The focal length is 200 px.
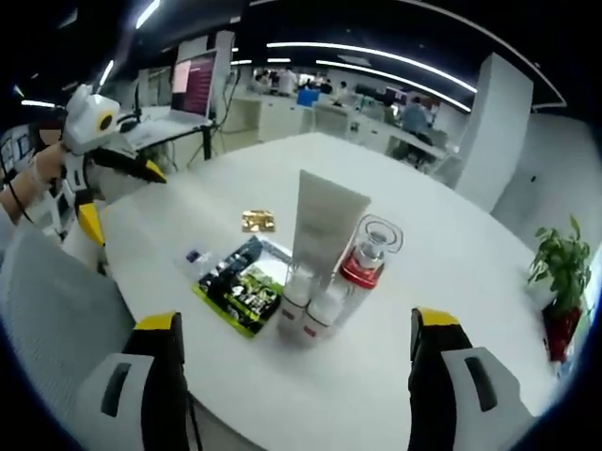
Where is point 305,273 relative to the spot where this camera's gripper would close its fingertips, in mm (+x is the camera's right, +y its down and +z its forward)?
(-5, -16, 36)

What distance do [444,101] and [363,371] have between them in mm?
5365

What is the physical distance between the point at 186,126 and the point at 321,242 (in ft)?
1.856

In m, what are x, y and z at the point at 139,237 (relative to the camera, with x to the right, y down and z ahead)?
(-0.314, 0.021, 0.305)

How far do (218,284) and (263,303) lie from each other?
0.242 ft

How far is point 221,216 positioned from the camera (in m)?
0.392

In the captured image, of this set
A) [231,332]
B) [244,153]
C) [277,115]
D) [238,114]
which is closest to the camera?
[231,332]

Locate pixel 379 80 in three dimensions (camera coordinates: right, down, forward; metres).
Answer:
(1.960, -3.521, 3.546)

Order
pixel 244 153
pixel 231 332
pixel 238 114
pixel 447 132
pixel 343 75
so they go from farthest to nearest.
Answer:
1. pixel 343 75
2. pixel 447 132
3. pixel 238 114
4. pixel 244 153
5. pixel 231 332

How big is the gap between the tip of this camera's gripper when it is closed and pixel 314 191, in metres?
0.090

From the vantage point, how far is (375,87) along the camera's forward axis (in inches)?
145.28

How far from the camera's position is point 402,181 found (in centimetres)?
71.9

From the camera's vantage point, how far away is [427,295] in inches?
11.90

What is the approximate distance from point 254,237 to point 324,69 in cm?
548.5

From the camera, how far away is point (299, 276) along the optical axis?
6.43 inches

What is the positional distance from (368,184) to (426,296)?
1.385 ft

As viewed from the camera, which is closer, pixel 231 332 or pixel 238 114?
pixel 231 332

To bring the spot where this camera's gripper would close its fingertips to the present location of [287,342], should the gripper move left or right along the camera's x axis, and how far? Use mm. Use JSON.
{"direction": "left", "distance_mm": 25}

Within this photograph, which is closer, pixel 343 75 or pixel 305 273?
pixel 305 273

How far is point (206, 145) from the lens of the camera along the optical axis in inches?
28.04

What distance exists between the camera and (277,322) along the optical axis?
242 mm

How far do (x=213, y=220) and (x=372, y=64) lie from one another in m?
5.396

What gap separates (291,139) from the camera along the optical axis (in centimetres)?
89.8

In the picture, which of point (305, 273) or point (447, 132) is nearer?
point (305, 273)

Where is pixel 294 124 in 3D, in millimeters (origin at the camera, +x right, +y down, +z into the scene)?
(-41, -1374, 2439)

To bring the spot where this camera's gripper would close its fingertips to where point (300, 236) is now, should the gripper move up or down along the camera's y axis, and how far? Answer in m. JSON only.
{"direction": "up", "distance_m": 0.046}

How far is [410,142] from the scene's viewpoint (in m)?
1.887
